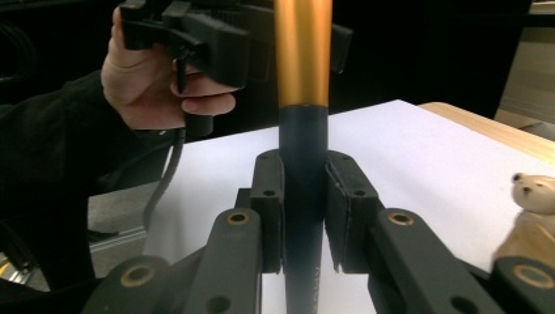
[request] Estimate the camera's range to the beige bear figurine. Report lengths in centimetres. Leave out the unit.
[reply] 17.9
